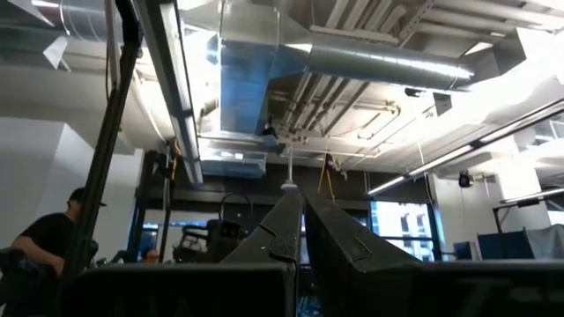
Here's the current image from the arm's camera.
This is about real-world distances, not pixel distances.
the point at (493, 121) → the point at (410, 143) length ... 0.96 meters
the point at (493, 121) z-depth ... 3.08 meters
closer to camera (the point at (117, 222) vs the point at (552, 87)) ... the point at (552, 87)
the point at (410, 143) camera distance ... 3.82 meters
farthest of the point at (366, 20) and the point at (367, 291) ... the point at (366, 20)
